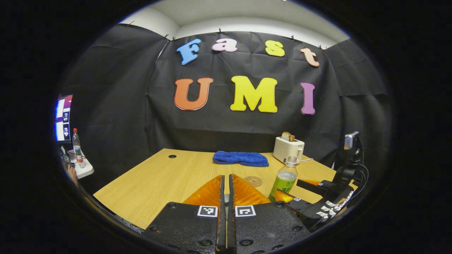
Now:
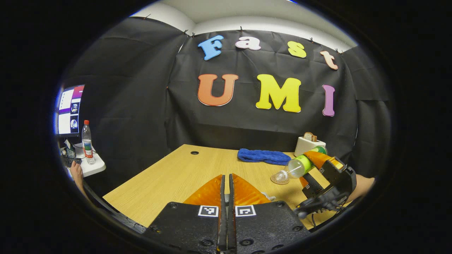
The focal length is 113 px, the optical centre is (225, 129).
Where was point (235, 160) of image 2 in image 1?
[210, 163]
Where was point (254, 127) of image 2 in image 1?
[229, 130]
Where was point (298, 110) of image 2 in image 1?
[275, 110]
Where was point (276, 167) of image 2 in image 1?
[251, 169]
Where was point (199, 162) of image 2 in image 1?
[176, 165]
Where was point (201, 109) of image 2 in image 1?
[177, 113]
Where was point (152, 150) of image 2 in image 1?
[135, 155]
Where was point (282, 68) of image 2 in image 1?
[258, 69]
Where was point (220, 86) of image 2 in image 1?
[195, 90]
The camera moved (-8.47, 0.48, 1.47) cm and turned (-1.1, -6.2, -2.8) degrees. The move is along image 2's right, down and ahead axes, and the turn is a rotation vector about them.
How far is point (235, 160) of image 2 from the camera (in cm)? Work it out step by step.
Same point in image 1: (210, 163)
Lens distortion: too large to triangulate
Depth ≈ 59.8 cm
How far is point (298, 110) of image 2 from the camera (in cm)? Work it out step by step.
Same point in image 1: (275, 110)
Lens distortion: too large to triangulate
Depth ≈ 65.6 cm
